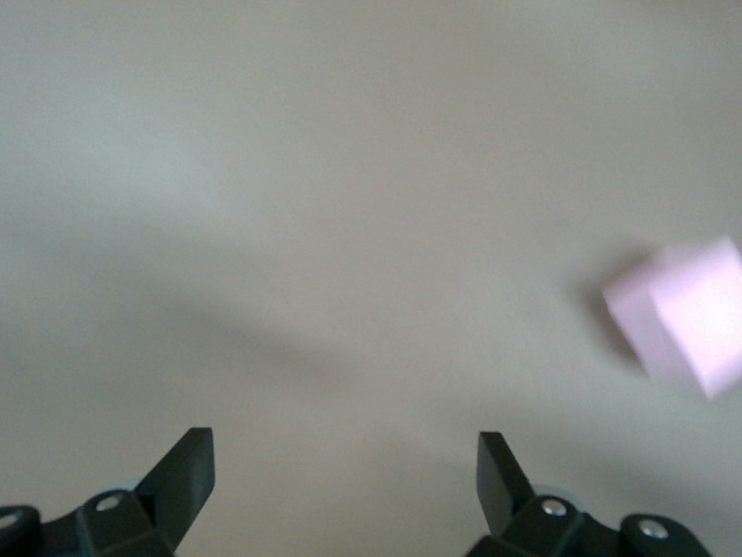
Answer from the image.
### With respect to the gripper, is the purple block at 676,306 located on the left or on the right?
Right.

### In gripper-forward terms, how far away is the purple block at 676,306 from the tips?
0.12 metres.

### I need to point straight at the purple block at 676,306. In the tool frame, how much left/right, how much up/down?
0.20 metres to the right; 0.04 metres up.

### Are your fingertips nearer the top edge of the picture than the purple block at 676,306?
No.

